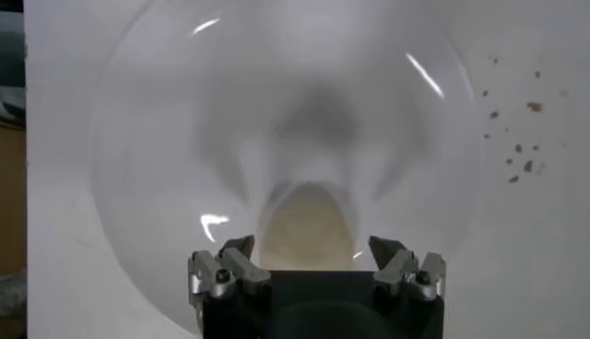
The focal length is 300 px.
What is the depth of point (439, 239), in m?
0.279
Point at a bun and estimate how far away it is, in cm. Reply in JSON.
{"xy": [304, 226], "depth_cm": 26.8}
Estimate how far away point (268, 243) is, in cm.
26.6
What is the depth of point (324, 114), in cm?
26.3
